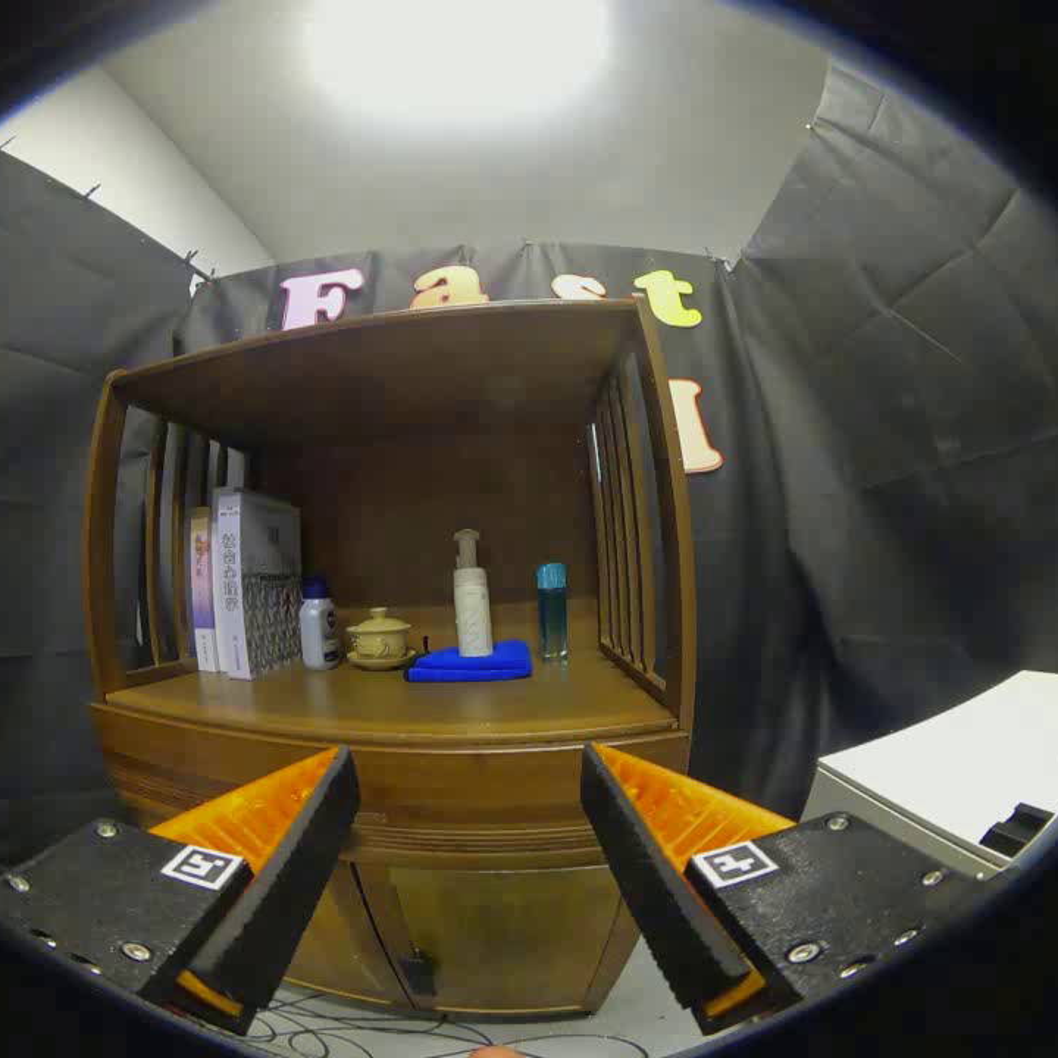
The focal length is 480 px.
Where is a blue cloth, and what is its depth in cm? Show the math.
Position in the image: (438, 666)
Opposite edges: (409, 668), (531, 657)
Apparent span = √((531 − 409)² + (668 − 657)²) = 122 px
Physical span ≈ 13.9 cm
Distance = focal length × physical span ÷ apparent span = 480 × 13.9 ÷ 122 = 54.7 cm
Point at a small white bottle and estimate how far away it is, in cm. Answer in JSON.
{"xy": [472, 578], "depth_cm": 61.9}
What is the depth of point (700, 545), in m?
1.16
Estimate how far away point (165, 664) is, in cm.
48.3
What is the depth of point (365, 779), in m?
0.33
